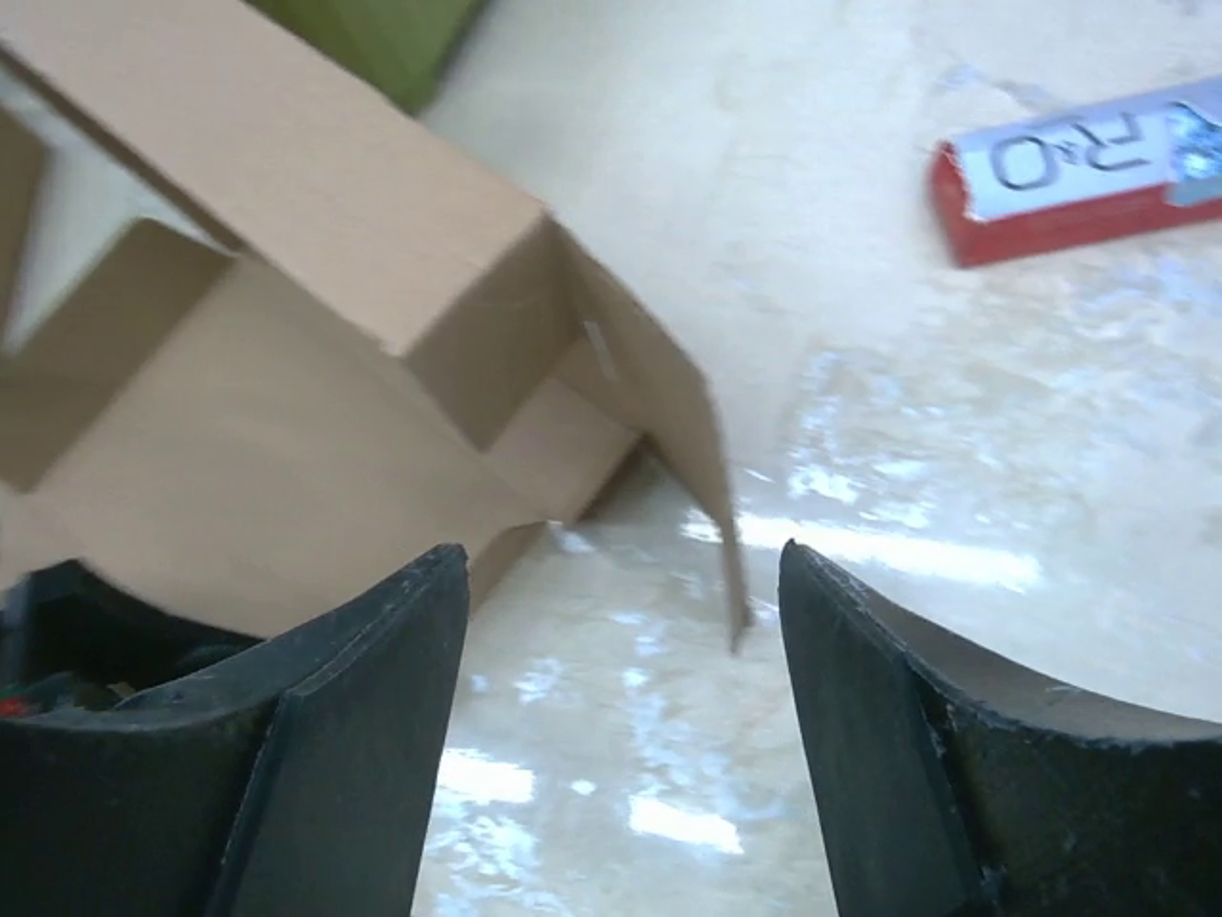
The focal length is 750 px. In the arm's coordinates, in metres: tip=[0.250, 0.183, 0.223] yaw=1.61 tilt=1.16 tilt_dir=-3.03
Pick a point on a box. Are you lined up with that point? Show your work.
Box: pixel (249, 434)
Spot straight below the gripper: (701, 632)
Error right in the picture ≈ -0.243 m
Error up in the picture ≈ 0.107 m
Picture right, in the arm's axes = (cos(yaw), sin(yaw)) = (cos(1.61), sin(1.61)) = (-0.039, 0.999)
Picture up, in the arm's axes = (-sin(yaw), cos(yaw)) = (-0.999, -0.039)
Move = error right × picture right + error up × picture up = -0.243 × (-0.039, 0.999) + 0.107 × (-0.999, -0.039) = (-0.097, -0.247) m
New position = tip + move = (0.250, 0.183) + (-0.097, -0.247) = (0.153, -0.064) m
Length of the move = √((-0.097)² + (-0.247)²) = 0.265 m
Lined up (within 0.02 m)? 0.265 ≥ 0.02, so no
